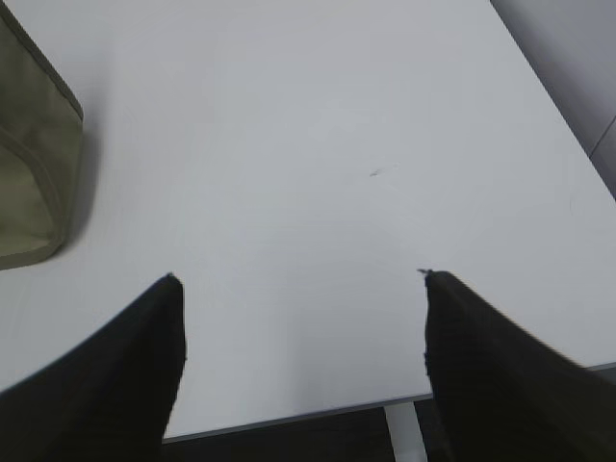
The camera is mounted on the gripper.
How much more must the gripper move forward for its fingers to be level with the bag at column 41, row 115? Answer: 297 mm
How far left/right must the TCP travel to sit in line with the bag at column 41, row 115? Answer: left: 211 mm
